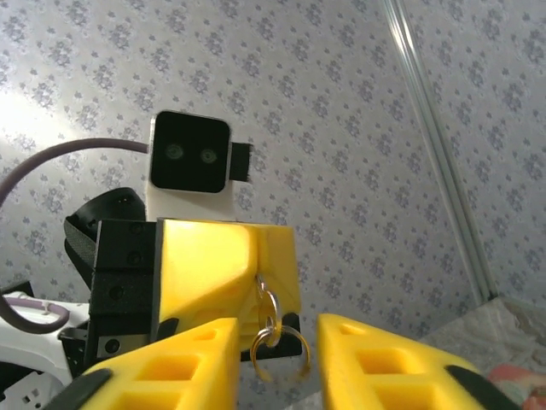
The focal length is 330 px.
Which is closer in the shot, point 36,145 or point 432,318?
point 36,145

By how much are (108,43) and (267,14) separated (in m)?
0.328

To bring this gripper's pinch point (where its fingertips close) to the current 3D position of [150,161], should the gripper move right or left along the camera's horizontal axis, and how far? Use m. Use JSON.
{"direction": "left", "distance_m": 0.061}

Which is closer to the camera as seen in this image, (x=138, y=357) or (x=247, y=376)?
(x=138, y=357)

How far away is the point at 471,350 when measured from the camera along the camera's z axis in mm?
622

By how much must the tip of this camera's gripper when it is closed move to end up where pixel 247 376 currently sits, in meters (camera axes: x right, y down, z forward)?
(-0.058, 0.329, 0.611)

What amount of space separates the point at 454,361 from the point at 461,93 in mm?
742

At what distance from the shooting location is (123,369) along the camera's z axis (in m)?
0.065

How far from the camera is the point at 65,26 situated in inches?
24.92

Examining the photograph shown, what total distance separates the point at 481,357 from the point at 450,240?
276mm

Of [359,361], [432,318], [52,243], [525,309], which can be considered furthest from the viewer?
[432,318]

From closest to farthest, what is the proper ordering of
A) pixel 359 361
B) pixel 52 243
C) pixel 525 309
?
pixel 359 361 → pixel 52 243 → pixel 525 309

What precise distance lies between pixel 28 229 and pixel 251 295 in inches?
26.34

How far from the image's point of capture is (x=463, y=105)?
0.675 meters

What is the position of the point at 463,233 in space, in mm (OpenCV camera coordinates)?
(443, 68, 776)

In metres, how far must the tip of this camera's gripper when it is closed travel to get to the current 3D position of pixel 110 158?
0.636

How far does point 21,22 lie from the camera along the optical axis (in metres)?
0.619

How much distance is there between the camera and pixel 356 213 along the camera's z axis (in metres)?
0.746

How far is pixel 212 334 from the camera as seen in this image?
0.081 m

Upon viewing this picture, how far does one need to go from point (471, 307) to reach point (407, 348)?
2.911 feet

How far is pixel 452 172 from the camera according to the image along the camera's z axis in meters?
0.758

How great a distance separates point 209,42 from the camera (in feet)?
2.243

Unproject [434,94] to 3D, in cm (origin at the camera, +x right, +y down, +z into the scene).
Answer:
(35.7, -24.6, 73.8)

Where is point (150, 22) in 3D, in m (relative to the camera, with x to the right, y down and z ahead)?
(-0.249, -0.365, 0.662)

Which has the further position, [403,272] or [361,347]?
[403,272]

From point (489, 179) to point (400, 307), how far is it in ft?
1.113

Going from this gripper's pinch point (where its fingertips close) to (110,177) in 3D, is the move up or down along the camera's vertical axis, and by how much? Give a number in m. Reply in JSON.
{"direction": "up", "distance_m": 0.088}
